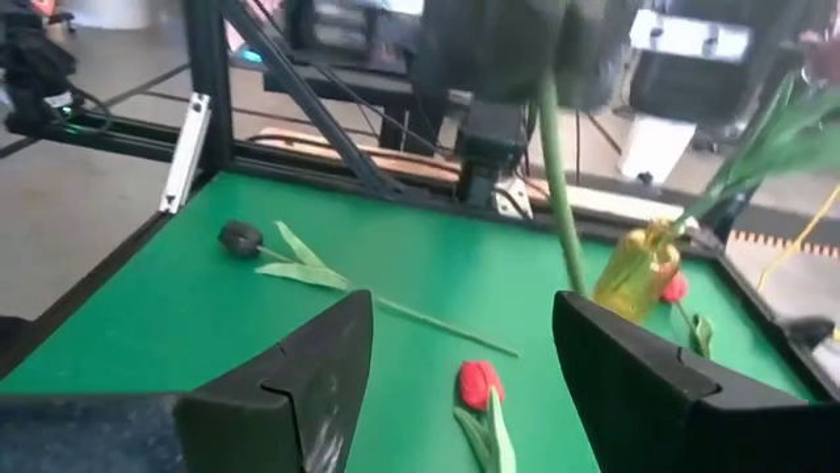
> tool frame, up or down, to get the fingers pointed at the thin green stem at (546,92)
up
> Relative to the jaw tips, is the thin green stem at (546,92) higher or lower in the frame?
higher
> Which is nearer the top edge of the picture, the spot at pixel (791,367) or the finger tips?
the finger tips
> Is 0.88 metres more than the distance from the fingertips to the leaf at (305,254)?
yep
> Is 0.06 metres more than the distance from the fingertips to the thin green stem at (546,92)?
nope
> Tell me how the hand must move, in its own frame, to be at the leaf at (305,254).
0.140 metres left, 0.118 metres down, 0.322 metres forward
